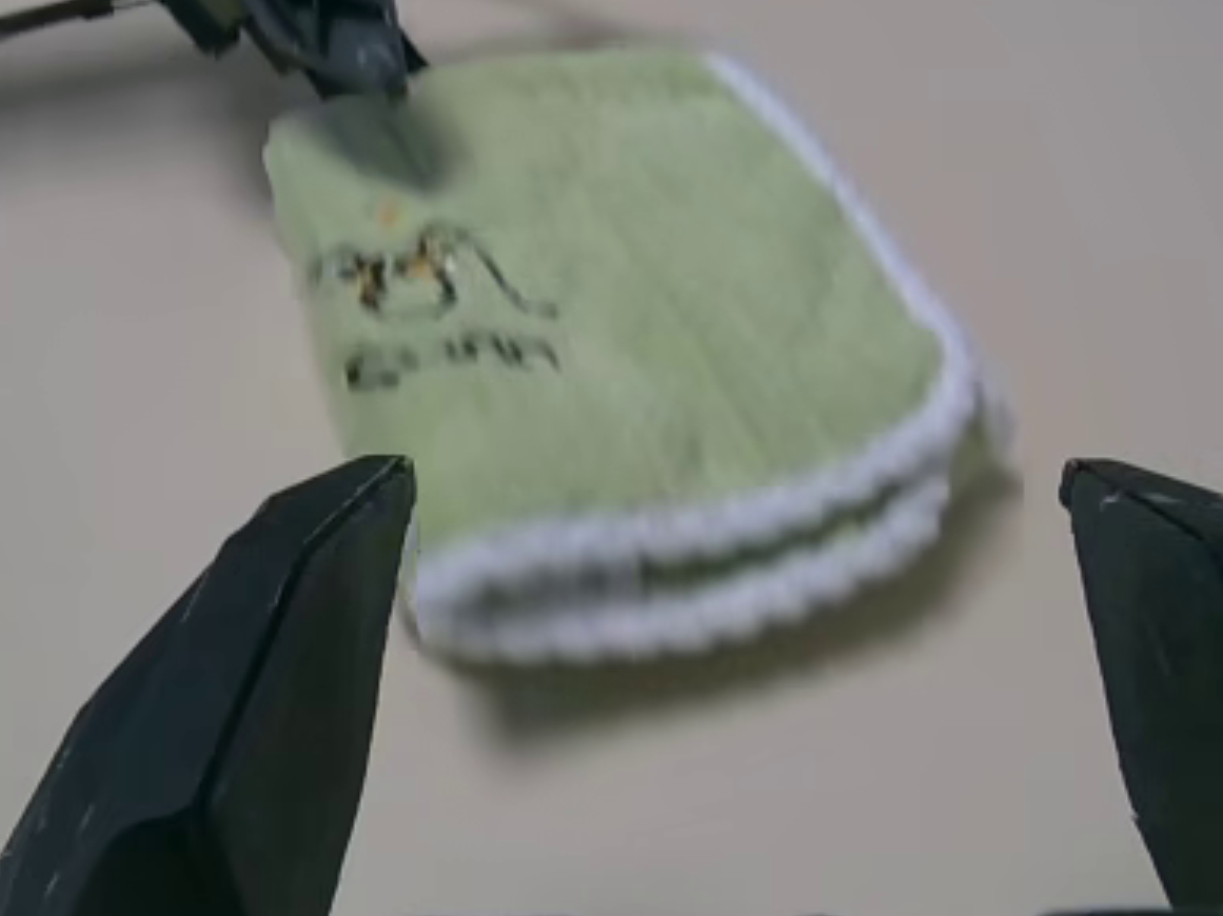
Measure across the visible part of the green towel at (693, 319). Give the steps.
Actual size: about 12.3 cm
Opposite edges: (342, 432), (896, 255)
Apparent size = sqrt((896 - 342)^2 + (432 - 255)^2) = 582 px
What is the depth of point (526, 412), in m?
0.231
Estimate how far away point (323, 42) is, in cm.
28.6
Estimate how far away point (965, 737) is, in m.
0.208
